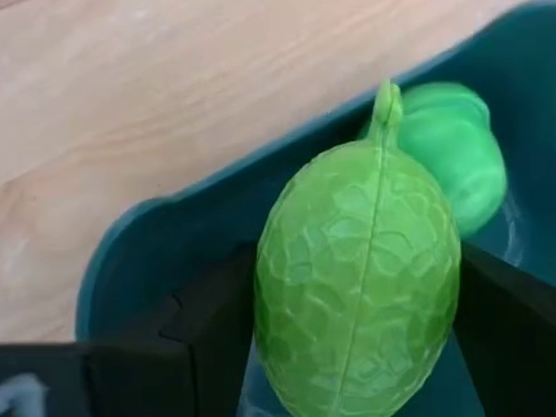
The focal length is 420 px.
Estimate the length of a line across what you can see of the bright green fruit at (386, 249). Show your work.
Real size ≈ 4.1 cm
Edge pixels: (259, 249), (459, 249)
Size in the image = 459 - 259 = 200 px
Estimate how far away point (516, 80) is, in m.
0.14
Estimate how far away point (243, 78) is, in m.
0.14
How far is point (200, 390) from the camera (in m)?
0.06
